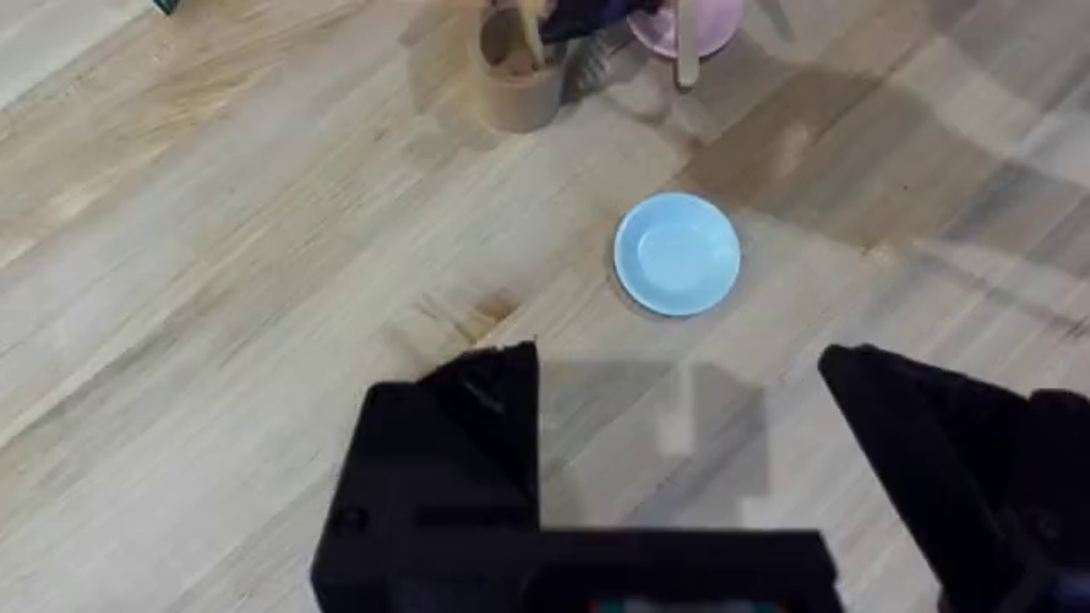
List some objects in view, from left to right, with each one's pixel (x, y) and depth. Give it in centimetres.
1. brown plastic cup: [511, 96], 36.9 cm
2. light blue saucer: [676, 254], 39.5 cm
3. wooden utensil: [690, 74], 40.3 cm

